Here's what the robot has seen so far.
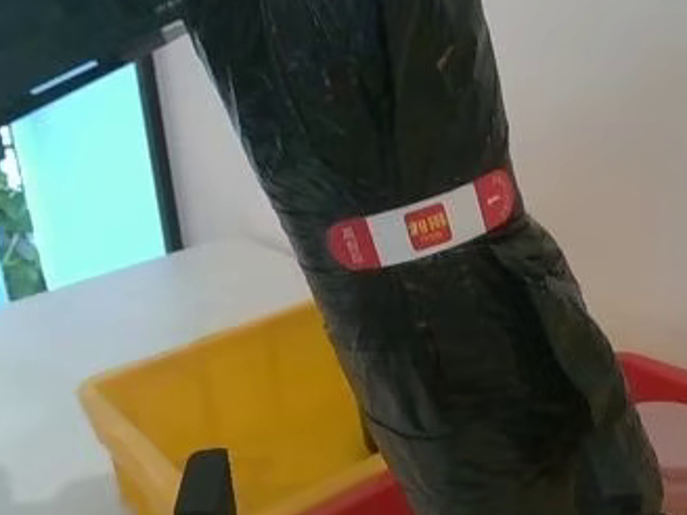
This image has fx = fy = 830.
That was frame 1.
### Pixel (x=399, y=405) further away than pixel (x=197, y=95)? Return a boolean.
false

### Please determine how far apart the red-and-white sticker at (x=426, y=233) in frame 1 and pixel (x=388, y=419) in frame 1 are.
around 0.047 metres

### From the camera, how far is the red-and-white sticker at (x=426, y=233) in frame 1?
around 0.156 metres

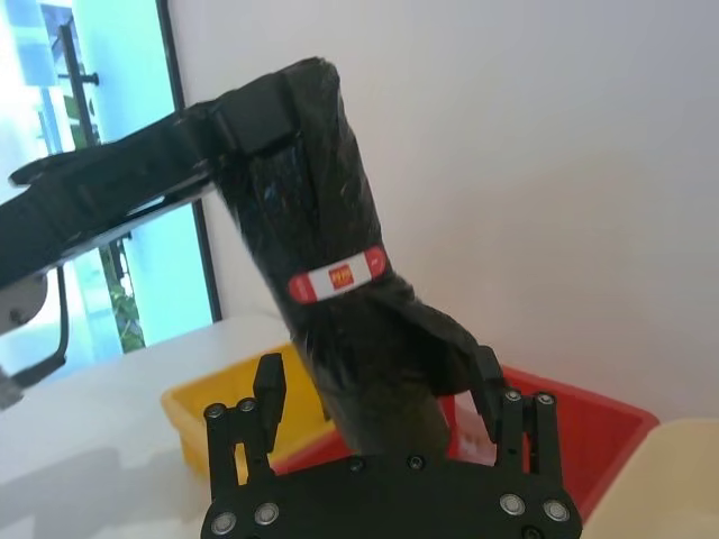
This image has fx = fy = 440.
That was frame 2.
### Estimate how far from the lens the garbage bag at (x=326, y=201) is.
around 0.148 metres

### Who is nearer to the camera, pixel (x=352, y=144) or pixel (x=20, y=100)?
pixel (x=352, y=144)

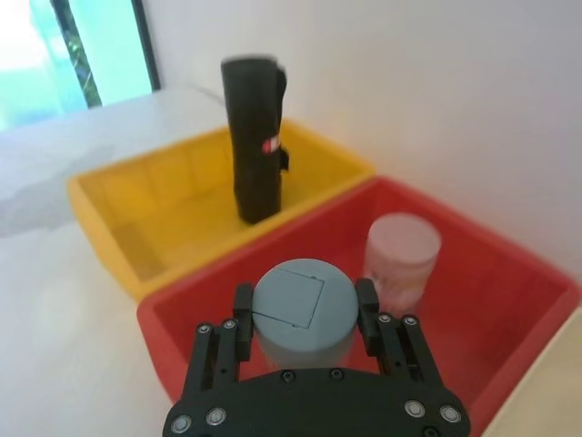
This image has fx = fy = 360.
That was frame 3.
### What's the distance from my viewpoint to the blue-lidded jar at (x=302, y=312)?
around 0.157 metres

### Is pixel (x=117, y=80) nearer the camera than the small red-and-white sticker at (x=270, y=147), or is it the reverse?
the small red-and-white sticker at (x=270, y=147)

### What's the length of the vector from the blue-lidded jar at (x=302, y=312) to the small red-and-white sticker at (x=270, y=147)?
around 0.202 metres

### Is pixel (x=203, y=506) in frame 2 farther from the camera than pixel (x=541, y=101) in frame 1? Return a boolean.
false

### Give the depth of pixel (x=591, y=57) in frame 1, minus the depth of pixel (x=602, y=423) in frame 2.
0.145 metres

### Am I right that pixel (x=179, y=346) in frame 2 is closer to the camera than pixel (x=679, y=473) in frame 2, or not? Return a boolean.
false

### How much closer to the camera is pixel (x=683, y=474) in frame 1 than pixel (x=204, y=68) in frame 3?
0.331 metres

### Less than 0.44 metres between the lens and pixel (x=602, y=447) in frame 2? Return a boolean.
true

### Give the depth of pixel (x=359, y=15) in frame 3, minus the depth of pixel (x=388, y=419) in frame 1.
0.181 metres

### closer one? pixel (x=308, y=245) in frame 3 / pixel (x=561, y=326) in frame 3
pixel (x=561, y=326) in frame 3

